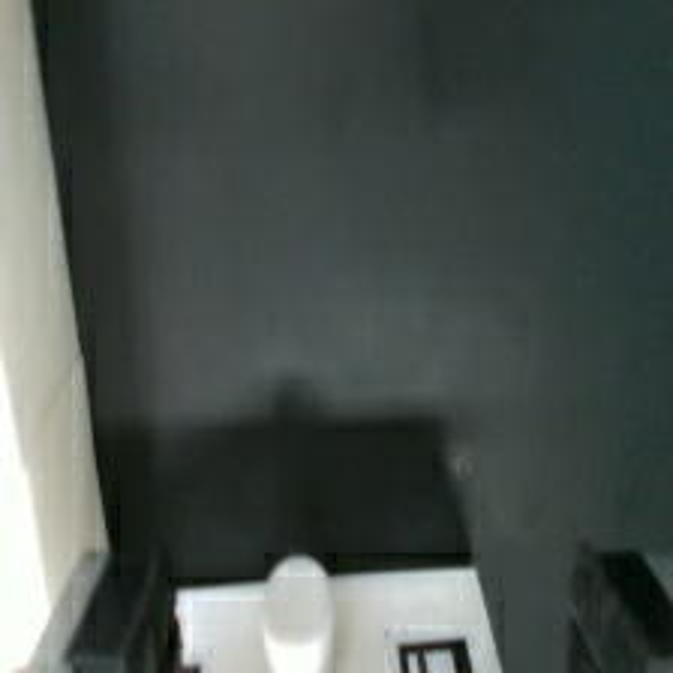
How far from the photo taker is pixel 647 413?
143 millimetres

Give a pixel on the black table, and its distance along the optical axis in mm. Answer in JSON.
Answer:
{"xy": [362, 271], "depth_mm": 126}

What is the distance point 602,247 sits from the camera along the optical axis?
0.128 m

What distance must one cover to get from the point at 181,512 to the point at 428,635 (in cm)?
7.6

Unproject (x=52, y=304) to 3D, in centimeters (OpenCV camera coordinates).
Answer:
(-6.9, -0.4, 11.5)

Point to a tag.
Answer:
[437, 647]

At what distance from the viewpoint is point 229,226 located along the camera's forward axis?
12.0 centimetres

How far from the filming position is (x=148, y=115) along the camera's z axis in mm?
112

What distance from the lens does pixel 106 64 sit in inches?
4.28

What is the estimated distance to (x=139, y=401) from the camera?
0.131 meters

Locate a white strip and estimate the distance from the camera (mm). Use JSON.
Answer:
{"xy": [25, 301], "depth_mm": 105}

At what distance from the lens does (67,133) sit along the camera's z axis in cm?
11.2

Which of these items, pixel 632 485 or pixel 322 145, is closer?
pixel 322 145

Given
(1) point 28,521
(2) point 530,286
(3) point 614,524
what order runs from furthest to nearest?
(3) point 614,524 > (2) point 530,286 > (1) point 28,521

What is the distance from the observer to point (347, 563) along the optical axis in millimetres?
151

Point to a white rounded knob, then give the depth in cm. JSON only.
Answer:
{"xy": [295, 617], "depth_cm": 12.1}

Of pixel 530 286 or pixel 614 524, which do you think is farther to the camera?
pixel 614 524

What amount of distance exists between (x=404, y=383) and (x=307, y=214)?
1.55 inches

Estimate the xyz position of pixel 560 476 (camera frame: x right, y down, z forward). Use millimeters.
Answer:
(68, 25, 148)

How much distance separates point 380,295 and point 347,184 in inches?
0.78

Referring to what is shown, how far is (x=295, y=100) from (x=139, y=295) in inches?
1.97
